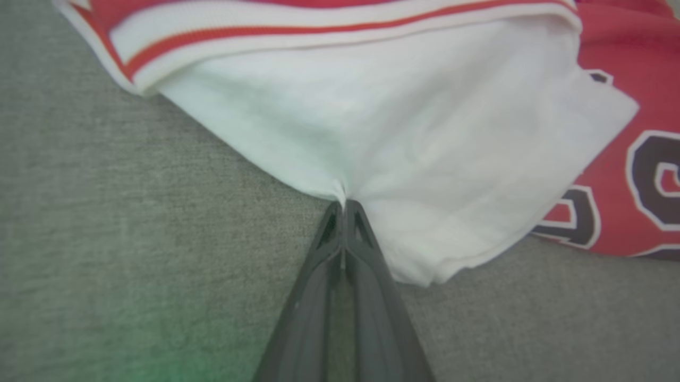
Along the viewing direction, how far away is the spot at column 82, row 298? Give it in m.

0.060 m

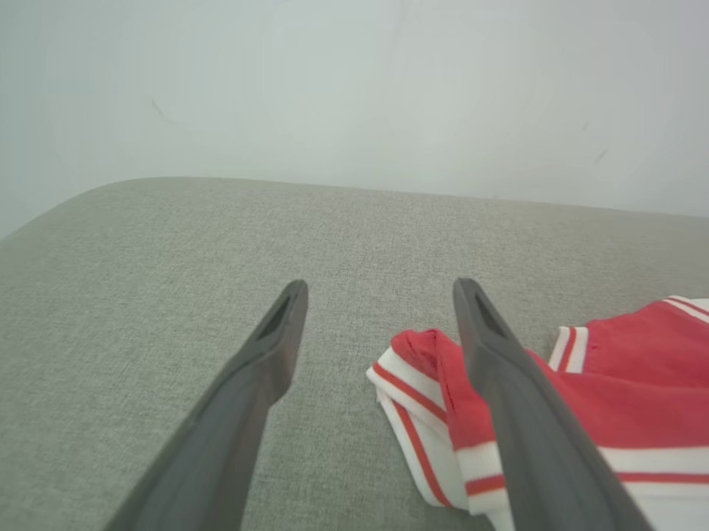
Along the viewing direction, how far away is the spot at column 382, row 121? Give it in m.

0.475 m

